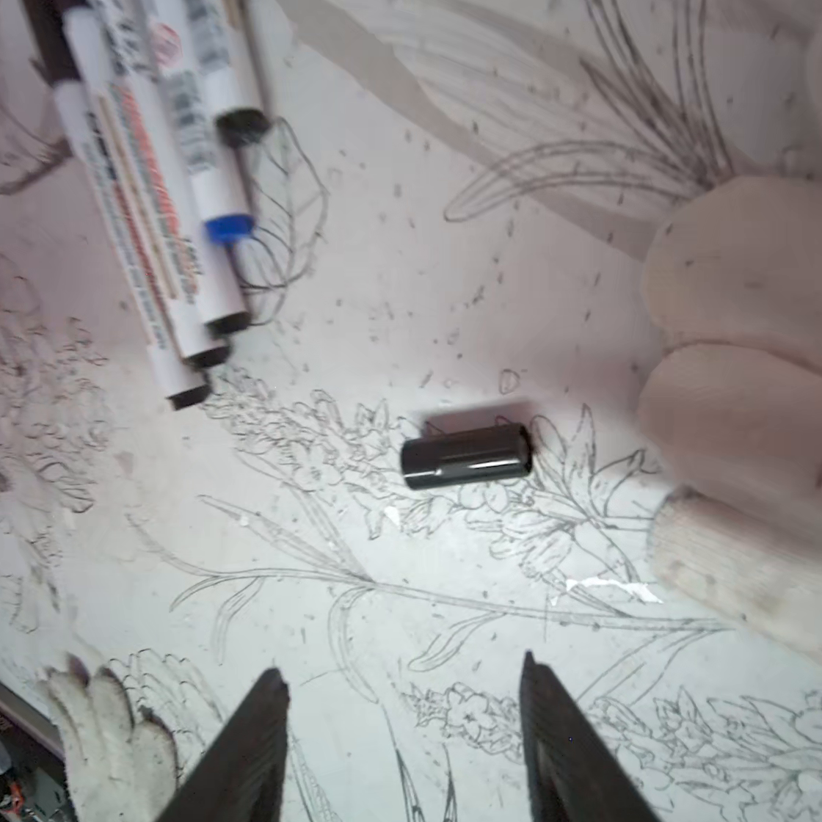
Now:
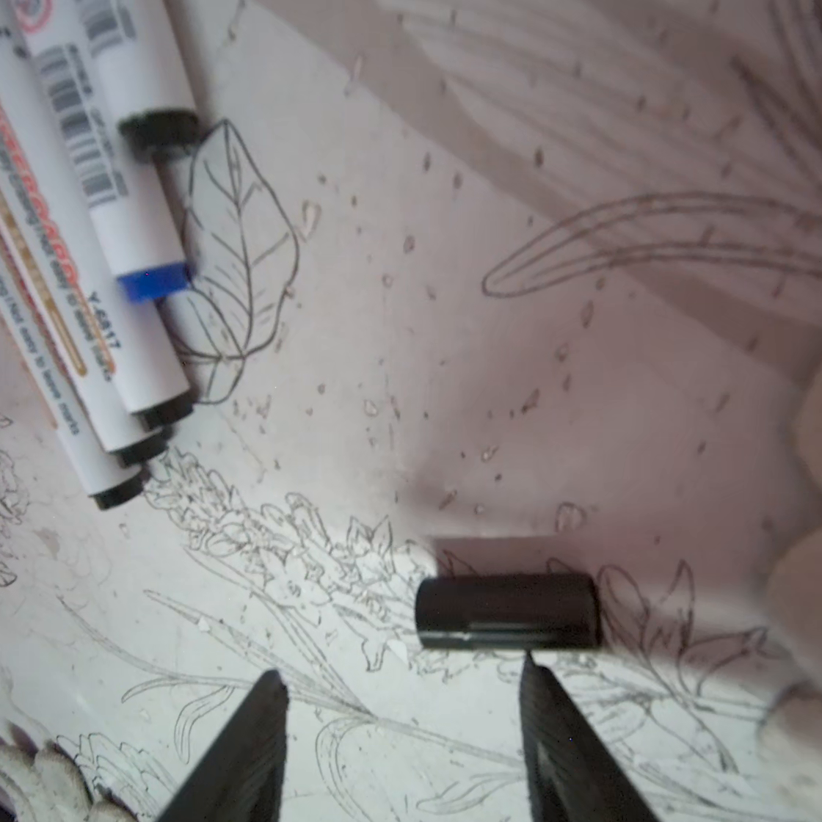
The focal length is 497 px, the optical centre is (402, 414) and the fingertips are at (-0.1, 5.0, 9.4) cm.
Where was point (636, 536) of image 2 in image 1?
[553, 388]
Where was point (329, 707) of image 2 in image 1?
[340, 581]
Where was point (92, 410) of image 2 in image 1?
[176, 326]
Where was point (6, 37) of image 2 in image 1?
[146, 70]
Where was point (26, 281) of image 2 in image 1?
[140, 232]
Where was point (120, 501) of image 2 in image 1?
[189, 404]
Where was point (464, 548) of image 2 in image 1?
[438, 417]
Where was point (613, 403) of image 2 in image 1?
[530, 289]
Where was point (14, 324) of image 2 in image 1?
[127, 266]
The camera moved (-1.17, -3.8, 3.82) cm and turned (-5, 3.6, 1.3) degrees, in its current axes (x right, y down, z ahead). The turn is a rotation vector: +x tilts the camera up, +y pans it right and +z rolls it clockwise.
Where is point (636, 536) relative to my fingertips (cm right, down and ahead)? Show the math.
Match in image 1: (553, 388)
Lens distortion: small
Without the rotation = (553, 388) rotated by (5, -3.6, -1.3) degrees = (520, 342)
Disparity in y = 342 - 536 = -194 px
Pixels from centre = 342 - 414 = -72 px
Depth = (focal length * move down - pixels from centre * move ahead) / disparity = (497 * (-3.8) - (-72) * 3.82) / (-194) = (-1888.6 - (-275.04)) / (-194) = -1613.56 / (-194) = 8.3 cm
Right of the camera ≈ 4.0 cm
Down from the camera ≈ 1.9 cm
From the fingertips = (right, down, depth) - fingertips = (4.0, 1.9, 8.3) - (-0.1, 5.0, 9.4) = (4.1, -3.1, -1.1) cm
Would closing now pinch that exact spot? no
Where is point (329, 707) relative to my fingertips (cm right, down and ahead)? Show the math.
Match in image 1: (340, 581)
Lens distortion: small
Without the rotation = (340, 581) rotated by (5, -3.6, -1.3) degrees = (313, 537)
Disparity in y = 537 - 707 = -170 px
Pixels from centre = 537 - 414 = 123 px
Depth = (focal length * move down - pixels from centre * move ahead) / disparity = (497 * (-3.8) - 123 * 3.82) / (-170) = (-1888.6 - 469.86) / (-170) = -2358.46 / (-170) = 13.9 cm
Right of the camera ≈ -2.0 cm
Down from the camera ≈ 7.7 cm
From the fingertips = (right, down, depth) - fingertips = (-2.0, 7.7, 13.9) - (-0.1, 5.0, 9.4) = (-1.9, 2.7, 4.5) cm
Would closing now pinch that exact spot? no
